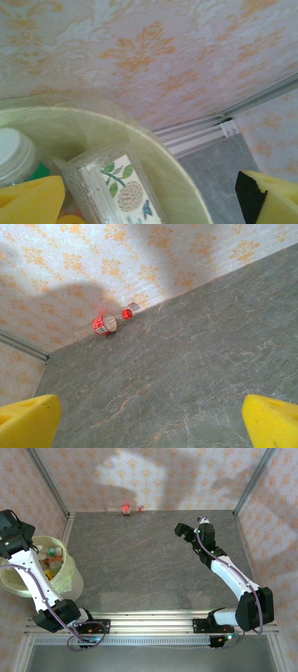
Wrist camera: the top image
[request] What forward distance along the tool axis separates the fingertips from the white-capped bottle seen at (13, 154)? (Unit: centimetres) Roughly is fine.
[reply] 3 cm.
[request] relative position of the flower label seen at (122, 186) wrt fingertips in gripper coords
(Unit: centimetres) Roughly is fine.
[reply] Left: 2 cm / down: 5 cm / forward: 4 cm.
[request] Measure the sideways offset of the white-capped bottle seen at (13, 154) from the jaws. (Unit: centimetres) Roughly is fine.
[reply] Left: 10 cm.
